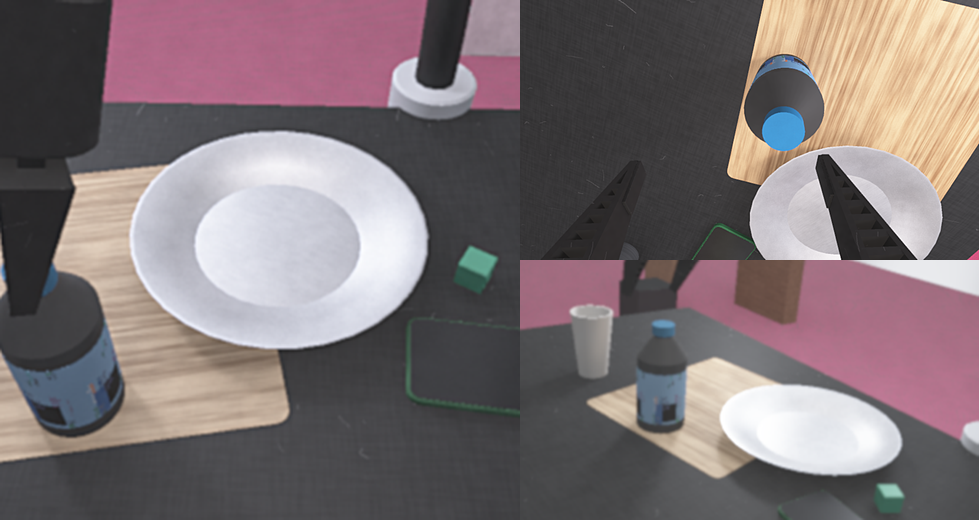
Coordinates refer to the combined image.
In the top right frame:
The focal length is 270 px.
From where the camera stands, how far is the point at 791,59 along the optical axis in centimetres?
27.1

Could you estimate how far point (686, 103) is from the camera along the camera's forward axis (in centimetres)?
34.9

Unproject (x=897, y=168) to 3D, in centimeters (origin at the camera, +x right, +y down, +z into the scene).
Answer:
(18.4, 4.8, 32.9)

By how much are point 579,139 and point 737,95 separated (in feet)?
0.82

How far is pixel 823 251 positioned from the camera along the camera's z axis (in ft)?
1.37

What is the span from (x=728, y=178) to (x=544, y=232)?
374 millimetres

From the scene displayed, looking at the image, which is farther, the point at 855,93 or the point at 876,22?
the point at 855,93

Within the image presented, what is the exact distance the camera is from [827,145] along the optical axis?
0.35m

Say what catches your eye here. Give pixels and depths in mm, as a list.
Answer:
- bottle (784, 103): 199 mm
- plate (805, 218): 395 mm

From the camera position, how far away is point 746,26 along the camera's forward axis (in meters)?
0.30

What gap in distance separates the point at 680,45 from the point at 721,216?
0.26 meters

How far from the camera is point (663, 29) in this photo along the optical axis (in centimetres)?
31.5

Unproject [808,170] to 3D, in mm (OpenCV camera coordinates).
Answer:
(78, 54, 354)

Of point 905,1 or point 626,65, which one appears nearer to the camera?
point 905,1

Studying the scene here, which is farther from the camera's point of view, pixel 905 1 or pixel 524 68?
pixel 524 68

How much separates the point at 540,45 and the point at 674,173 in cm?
24.1

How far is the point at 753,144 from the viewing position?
14.21 inches

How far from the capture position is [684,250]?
45.9 cm
